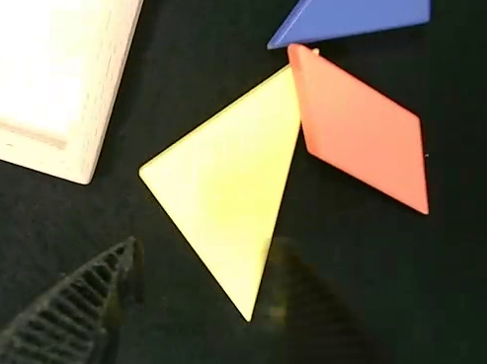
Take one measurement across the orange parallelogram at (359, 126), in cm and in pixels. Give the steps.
Physical span ≈ 2.7 cm
Edge pixels: (334, 166), (381, 94)
Apparent span = √((381 - 334)² + (166 - 94)²) = 86 px
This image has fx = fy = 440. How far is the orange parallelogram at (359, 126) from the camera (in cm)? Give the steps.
Distance from the camera = focal length · physical span / apparent span = 440 · 2.7 / 86 = 13.8 cm
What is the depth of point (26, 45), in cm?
14.7
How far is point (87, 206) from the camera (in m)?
0.164
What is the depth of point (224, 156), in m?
0.155
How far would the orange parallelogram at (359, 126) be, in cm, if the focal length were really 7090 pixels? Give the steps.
Distance from the camera = focal length · physical span / apparent span = 7090 · 2.7 / 86 = 222.6 cm
